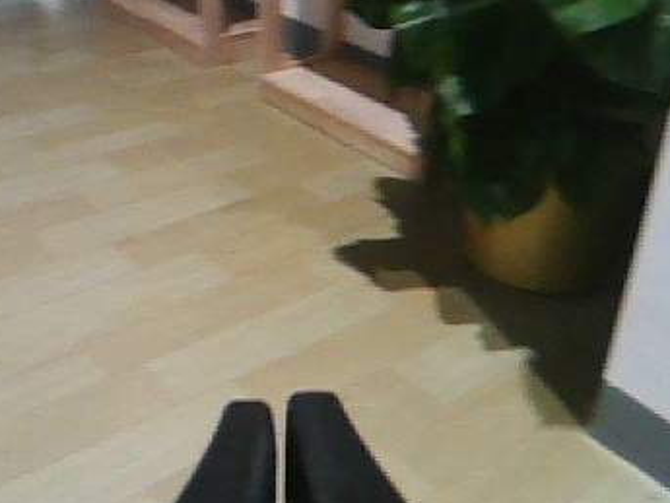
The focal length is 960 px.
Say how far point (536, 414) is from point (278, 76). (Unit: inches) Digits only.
53.1
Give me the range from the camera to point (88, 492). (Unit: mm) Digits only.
1353
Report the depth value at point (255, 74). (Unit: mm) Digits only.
2790
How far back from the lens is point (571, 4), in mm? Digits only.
1295
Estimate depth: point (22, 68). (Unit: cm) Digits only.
270.2
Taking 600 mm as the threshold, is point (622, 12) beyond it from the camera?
yes
